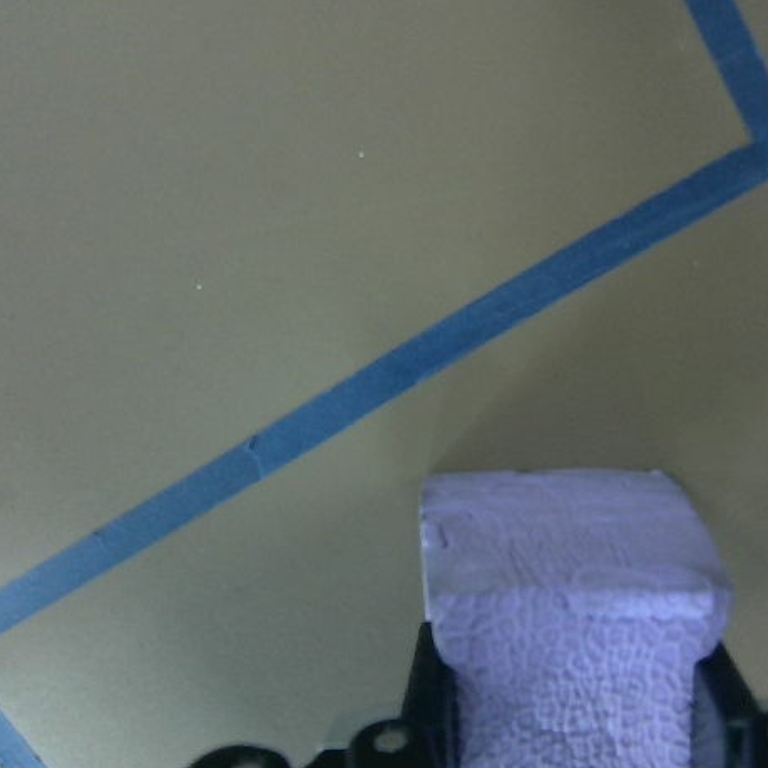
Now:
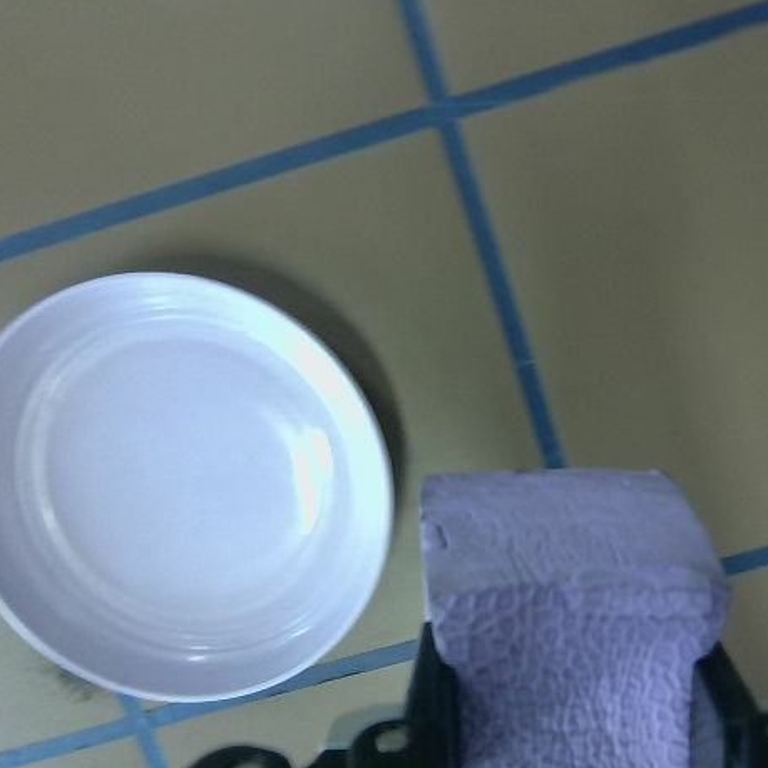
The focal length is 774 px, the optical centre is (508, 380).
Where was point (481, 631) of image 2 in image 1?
moved
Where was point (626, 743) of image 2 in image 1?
moved
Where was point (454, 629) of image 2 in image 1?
moved
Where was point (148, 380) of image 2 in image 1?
out of view
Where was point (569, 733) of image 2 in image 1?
moved
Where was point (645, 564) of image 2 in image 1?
moved
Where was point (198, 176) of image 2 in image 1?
out of view
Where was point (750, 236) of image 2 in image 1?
out of view
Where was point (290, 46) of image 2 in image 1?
out of view
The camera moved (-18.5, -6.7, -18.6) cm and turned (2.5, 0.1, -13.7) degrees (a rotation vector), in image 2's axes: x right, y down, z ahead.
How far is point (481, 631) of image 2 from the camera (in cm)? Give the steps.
Match in image 1: it moved, so can't triangulate
Depth by eye: about 13.5 cm
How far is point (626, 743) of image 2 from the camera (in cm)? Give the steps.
Match in image 1: it moved, so can't triangulate
Depth by eye: about 14.0 cm
